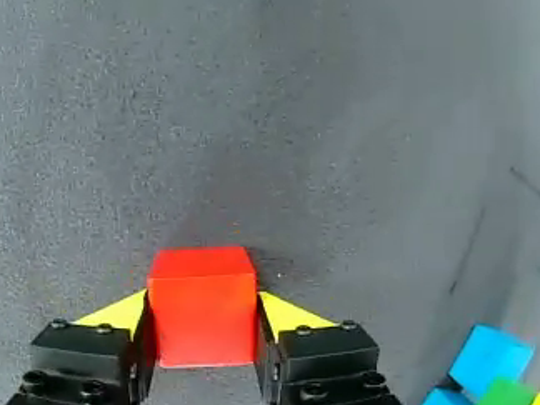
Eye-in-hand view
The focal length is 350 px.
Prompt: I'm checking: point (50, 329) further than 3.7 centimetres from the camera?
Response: Yes

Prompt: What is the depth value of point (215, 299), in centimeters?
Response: 9.3

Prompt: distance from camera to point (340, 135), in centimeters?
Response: 12.2

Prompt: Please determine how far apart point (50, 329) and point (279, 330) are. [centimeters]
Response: 5.5

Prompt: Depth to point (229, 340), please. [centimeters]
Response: 9.6

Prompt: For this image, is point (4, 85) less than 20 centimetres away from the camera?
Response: Yes

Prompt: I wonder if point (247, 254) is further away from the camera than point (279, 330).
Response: Yes

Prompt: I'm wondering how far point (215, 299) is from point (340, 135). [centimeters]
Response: 7.0

